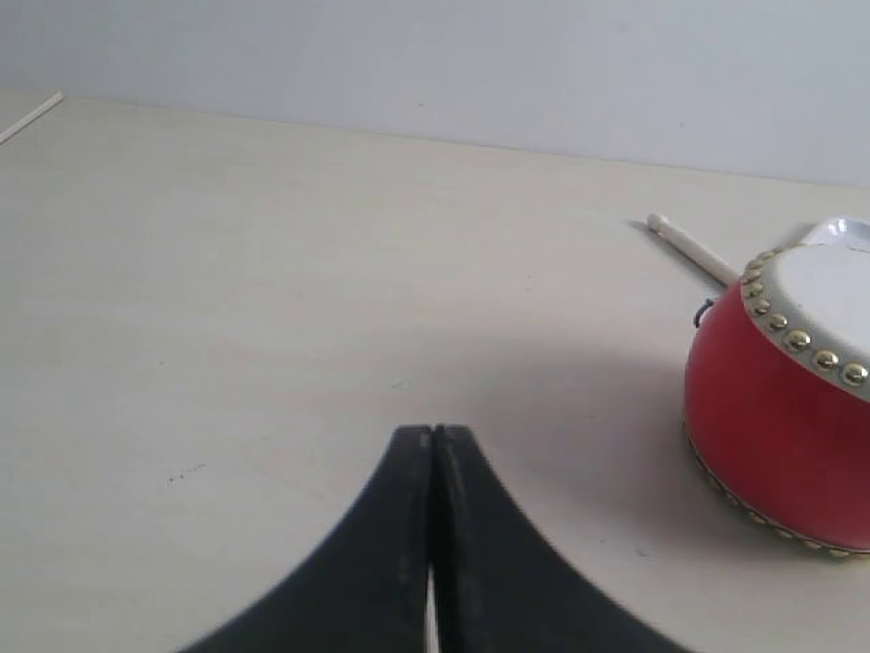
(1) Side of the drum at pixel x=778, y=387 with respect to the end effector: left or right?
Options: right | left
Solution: right
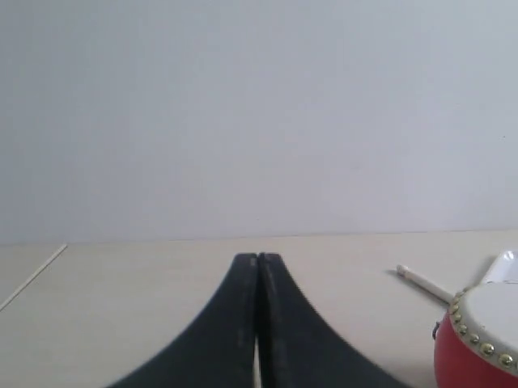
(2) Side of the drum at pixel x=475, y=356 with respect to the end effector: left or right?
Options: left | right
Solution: right
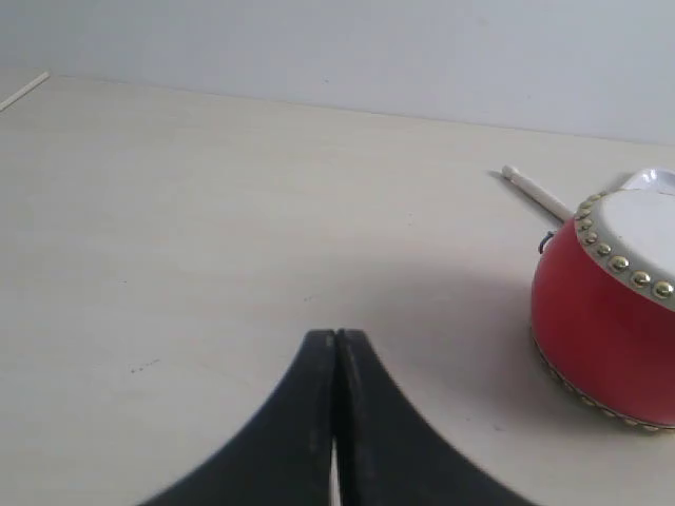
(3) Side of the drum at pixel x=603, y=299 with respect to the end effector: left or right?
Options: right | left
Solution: right
